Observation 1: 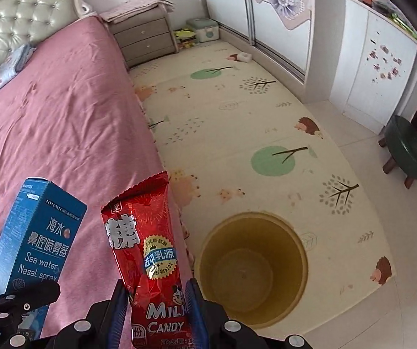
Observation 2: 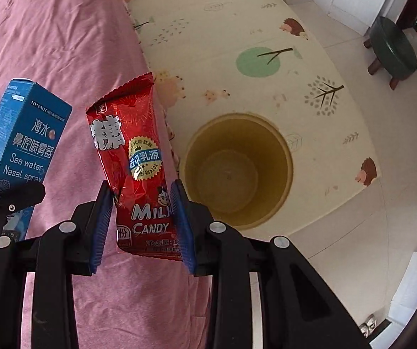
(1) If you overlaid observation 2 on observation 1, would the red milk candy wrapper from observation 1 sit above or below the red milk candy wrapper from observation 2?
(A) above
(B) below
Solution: B
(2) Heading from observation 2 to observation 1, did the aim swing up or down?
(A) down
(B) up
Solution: B
